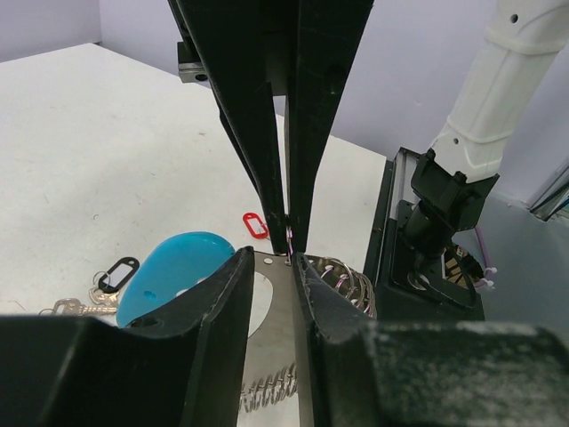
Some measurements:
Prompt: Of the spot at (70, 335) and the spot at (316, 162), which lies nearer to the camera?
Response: spot at (70, 335)

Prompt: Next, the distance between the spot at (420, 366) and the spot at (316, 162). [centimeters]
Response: 10.7

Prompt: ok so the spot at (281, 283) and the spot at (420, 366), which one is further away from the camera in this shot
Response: spot at (281, 283)

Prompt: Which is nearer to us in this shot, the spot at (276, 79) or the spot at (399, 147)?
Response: spot at (276, 79)

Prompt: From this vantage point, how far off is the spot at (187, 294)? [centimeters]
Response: 9.4

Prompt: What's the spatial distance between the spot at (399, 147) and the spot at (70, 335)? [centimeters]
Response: 77.5

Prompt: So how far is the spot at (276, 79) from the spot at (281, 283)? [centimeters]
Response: 8.7

